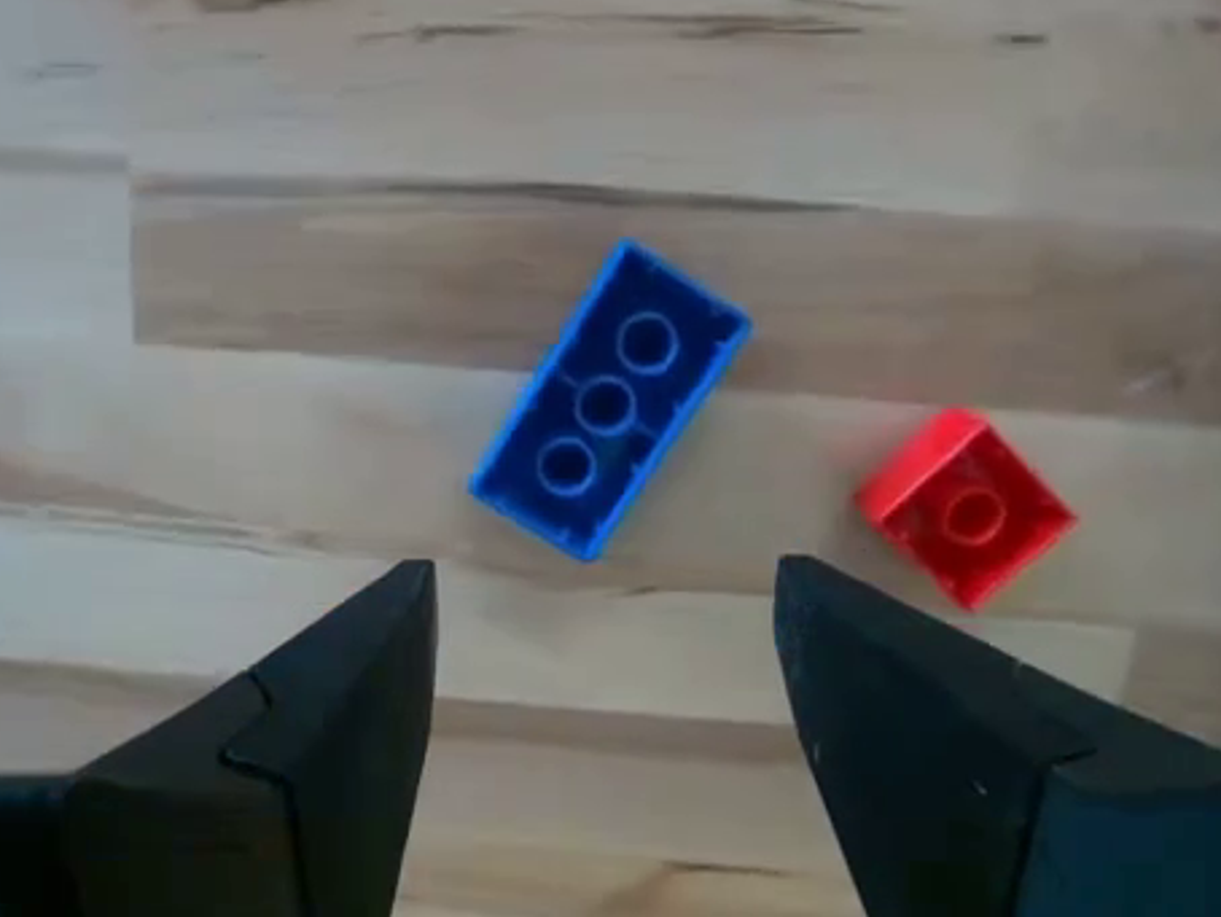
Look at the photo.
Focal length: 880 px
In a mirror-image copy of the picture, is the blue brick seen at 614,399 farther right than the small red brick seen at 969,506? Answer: yes
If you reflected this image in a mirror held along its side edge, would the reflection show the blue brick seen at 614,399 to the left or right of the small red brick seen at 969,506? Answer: right
